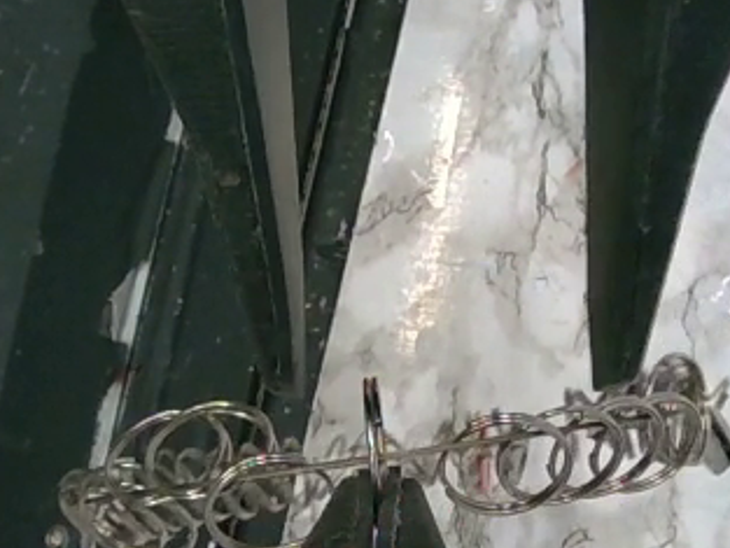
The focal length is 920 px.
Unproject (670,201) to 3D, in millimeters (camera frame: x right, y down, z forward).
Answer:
(39, -9, 116)

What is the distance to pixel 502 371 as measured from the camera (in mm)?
382

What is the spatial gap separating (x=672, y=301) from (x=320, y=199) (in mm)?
161

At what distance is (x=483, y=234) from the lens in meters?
0.396

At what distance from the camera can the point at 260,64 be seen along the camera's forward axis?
11.5cm

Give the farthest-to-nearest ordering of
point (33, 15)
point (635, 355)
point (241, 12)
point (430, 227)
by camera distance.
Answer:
1. point (33, 15)
2. point (430, 227)
3. point (635, 355)
4. point (241, 12)

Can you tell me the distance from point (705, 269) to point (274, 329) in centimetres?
28.3

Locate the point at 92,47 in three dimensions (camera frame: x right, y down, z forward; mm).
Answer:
(-131, -108, 465)

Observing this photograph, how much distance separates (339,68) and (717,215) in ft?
0.594

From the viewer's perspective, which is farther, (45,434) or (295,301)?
(45,434)

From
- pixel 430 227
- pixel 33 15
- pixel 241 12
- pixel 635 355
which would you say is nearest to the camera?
pixel 241 12

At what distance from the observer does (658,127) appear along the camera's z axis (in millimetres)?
109

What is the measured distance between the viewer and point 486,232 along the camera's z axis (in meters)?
0.396

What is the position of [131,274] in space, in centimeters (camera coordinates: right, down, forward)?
(-10.8, 0.1, 43.5)

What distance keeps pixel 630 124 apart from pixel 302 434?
30.7cm

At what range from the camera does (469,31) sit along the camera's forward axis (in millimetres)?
416

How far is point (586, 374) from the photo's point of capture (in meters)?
0.372

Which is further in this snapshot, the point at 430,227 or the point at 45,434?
the point at 45,434

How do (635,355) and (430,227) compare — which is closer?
(635,355)

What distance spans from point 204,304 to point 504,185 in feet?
0.479

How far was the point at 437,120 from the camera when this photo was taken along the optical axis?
1.351 ft

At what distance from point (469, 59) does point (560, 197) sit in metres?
0.075

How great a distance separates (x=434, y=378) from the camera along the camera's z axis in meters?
0.389
